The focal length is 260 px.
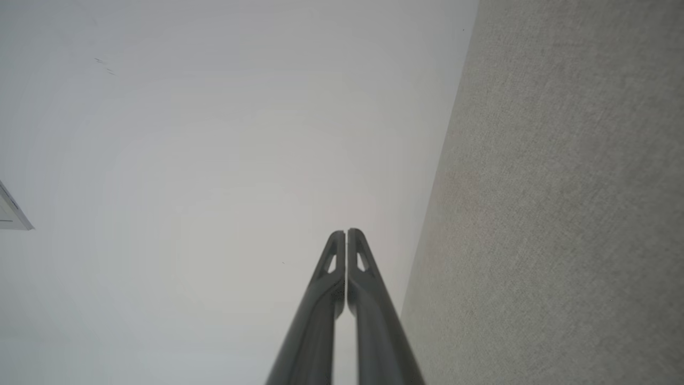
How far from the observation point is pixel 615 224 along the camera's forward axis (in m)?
0.131

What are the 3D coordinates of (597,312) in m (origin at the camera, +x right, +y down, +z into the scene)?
(0.141, 0.066, 0.140)

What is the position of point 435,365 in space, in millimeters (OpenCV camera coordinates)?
(139, 257, 387)

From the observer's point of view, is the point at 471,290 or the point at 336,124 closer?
the point at 471,290

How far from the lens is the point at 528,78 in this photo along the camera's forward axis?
0.652ft

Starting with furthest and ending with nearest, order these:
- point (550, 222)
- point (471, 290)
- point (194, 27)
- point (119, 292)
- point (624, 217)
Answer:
point (119, 292)
point (194, 27)
point (471, 290)
point (550, 222)
point (624, 217)

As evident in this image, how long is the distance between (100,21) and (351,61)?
42.7cm

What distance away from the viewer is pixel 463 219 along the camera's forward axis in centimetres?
30.1

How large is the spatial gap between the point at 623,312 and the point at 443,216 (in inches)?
9.64

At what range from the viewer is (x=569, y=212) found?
0.522ft

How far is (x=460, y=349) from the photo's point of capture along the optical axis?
0.979ft

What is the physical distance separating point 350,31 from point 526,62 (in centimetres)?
31.6

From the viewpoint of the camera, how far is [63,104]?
460mm

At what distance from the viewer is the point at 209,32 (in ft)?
1.423

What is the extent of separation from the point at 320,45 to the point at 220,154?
271 mm

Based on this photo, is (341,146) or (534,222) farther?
(341,146)

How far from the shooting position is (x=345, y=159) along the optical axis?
0.519 meters

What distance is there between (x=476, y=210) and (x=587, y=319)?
0.136m

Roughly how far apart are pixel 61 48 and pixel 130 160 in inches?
8.46

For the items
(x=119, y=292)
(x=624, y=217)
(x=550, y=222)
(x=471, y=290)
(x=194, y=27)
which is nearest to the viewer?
(x=624, y=217)

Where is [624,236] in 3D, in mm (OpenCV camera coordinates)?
(142, 22, 126)

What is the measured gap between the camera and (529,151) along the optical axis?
0.195 m

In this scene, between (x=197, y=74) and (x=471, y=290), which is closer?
(x=471, y=290)
